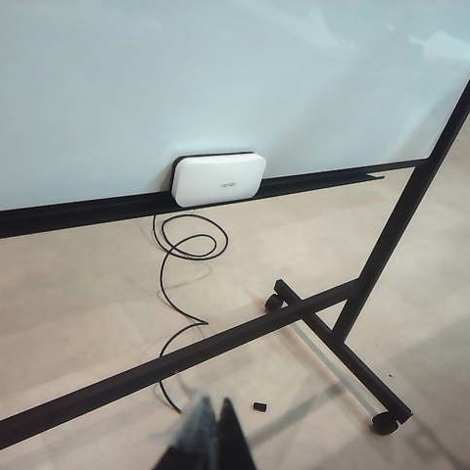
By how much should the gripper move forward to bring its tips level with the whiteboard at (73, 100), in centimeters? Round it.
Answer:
36
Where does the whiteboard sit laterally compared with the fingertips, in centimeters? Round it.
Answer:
left 16
